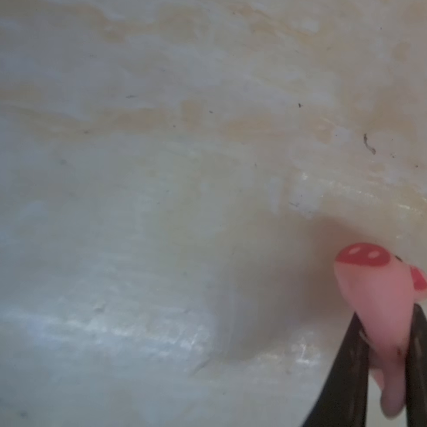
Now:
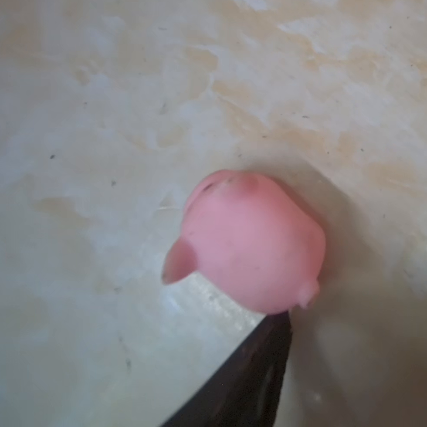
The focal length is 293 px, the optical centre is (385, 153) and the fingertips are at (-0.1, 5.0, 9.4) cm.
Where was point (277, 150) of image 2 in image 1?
[111, 141]
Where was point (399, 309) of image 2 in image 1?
[296, 234]
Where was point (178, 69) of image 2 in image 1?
out of view
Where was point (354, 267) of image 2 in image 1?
[243, 218]
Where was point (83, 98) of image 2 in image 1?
out of view
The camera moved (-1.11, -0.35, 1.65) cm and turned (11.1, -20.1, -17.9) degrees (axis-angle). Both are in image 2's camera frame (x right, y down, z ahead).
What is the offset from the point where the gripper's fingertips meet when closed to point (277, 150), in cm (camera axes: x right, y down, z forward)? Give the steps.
Match in image 1: (111, 141)
Lens distortion: small, but non-square pixels can throw off triangulation
Estimated depth ≈ 10.8 cm
Right of the camera = (x - centre x) * depth / focal length = (277 - 385) * 10.8 / 293 = -4.0 cm
Down from the camera = (y - centre y) * depth / focal length = (150 - 153) * 10.8 / 293 = -0.1 cm
From the fingertips = (right, down, depth) - fingertips = (-4.0, -0.1, 10.8) - (-0.1, 5.0, 9.4) = (-3.9, -5.1, 1.4) cm
Would the fingertips close on that exact spot? no
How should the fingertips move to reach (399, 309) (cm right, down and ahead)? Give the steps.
Match in image 1: (296, 234)
Lens distortion: small, but non-square pixels can throw off triangulation
Estimated depth ≈ 10.1 cm
Right of the camera ≈ 0.5 cm
Down from the camera ≈ 5.1 cm
From the fingertips = (right, down, depth) - fingertips = (0.5, 5.1, 10.1) - (-0.1, 5.0, 9.4) = (0.6, 0.1, 0.7) cm
Would the fingertips close on that exact spot? maybe
